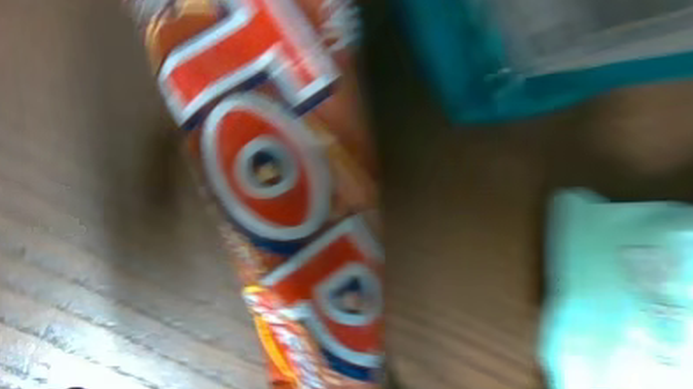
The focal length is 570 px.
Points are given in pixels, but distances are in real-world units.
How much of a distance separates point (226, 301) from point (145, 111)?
0.05 m

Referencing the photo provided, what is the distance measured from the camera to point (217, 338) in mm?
143

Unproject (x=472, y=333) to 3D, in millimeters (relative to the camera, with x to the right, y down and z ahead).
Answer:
(35, 39, 158)

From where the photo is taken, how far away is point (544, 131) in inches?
6.13

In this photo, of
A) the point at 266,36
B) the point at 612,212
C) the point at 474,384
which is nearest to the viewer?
the point at 266,36

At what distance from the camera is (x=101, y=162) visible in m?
0.13

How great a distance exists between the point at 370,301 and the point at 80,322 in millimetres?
71

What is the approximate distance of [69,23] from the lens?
127 millimetres

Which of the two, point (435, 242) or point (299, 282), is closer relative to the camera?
point (299, 282)

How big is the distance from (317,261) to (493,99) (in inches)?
2.03

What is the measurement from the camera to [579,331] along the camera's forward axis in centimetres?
13.8

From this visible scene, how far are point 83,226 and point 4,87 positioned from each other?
0.04 metres

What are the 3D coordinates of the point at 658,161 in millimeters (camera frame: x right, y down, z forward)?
(88, -9, 163)

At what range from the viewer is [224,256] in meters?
0.14

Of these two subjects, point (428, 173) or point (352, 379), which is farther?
point (428, 173)

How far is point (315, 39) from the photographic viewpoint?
0.12 metres

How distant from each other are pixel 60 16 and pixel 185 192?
0.05 metres

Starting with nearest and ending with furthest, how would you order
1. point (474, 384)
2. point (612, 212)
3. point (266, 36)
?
point (266, 36), point (612, 212), point (474, 384)

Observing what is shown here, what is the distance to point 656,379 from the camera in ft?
0.46

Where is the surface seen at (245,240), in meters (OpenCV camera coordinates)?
(-0.022, 0.010, 0.121)

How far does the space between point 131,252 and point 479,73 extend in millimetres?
90

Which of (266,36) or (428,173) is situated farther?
(428,173)

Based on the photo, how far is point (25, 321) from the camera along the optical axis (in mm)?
132
